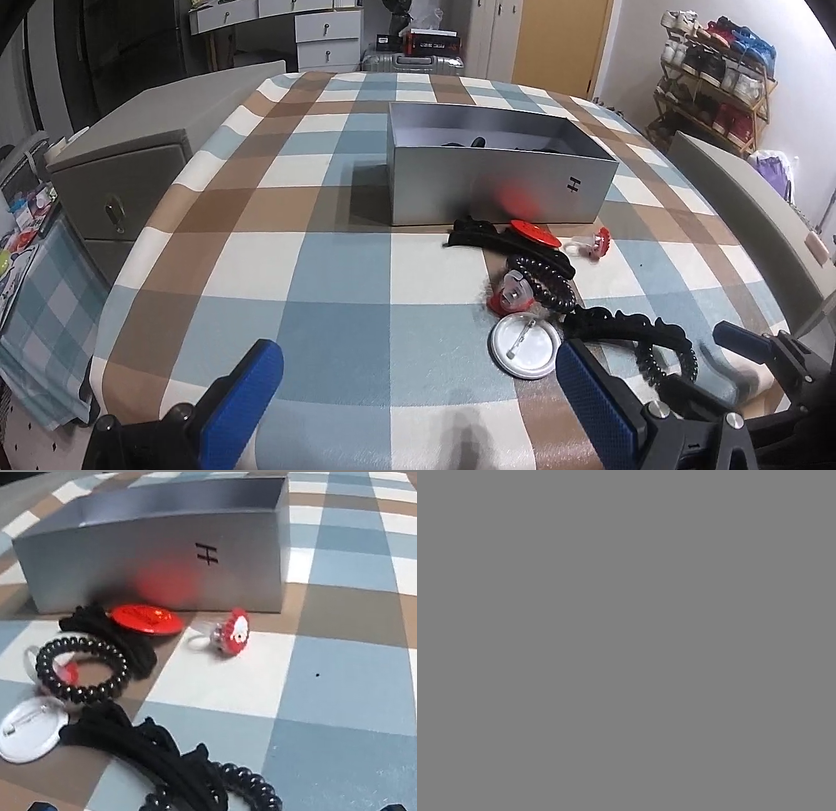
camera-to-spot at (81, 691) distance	17.3 cm
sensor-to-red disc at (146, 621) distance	21.5 cm
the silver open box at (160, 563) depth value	22.9 cm
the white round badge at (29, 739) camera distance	16.9 cm
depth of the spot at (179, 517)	20.8 cm
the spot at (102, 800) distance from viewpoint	14.0 cm
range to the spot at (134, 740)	14.7 cm
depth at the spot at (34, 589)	26.4 cm
